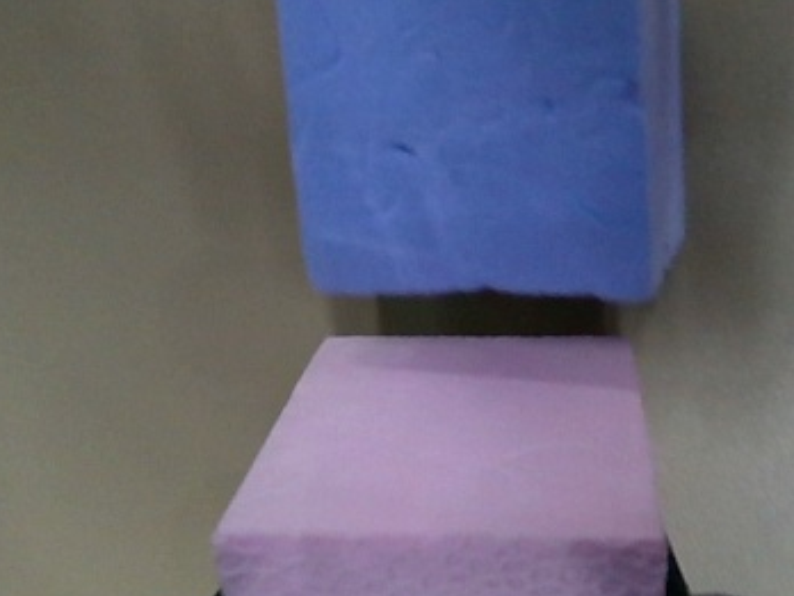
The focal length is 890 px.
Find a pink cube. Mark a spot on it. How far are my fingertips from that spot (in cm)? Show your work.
Where the fingertips would meet: pixel (467, 542), depth ≈ 16.4 cm
Pink cube: pixel (455, 537), depth ≈ 10.8 cm
Ahead = object depth - fingertip depth = 10.8 - 16.4 = -5.6 cm
Right of the fingertips ≈ 0.2 cm
Down from the fingertips ≈ -2.1 cm
Total distance = √(ahead² + right² + down²) = √((-5.6)² + 0.2² + (-2.1)²) = 6.0 cm
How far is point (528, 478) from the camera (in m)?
0.118
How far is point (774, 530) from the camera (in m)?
0.184
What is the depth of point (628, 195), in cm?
12.7
